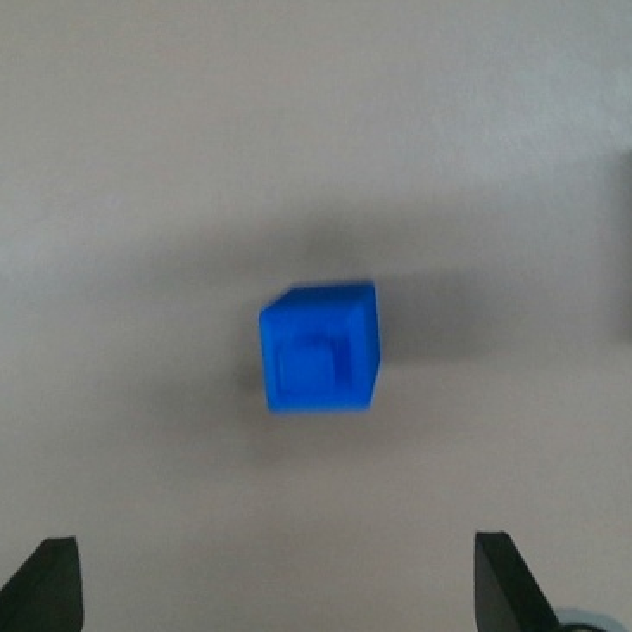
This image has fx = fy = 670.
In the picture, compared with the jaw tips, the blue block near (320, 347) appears higher.
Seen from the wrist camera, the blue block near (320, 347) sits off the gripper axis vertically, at 1.8 centimetres up.
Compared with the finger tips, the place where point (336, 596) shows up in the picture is lower.
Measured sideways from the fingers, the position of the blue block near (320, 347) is 0.7 centimetres to the right.
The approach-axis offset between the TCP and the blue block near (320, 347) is 12.6 centimetres.
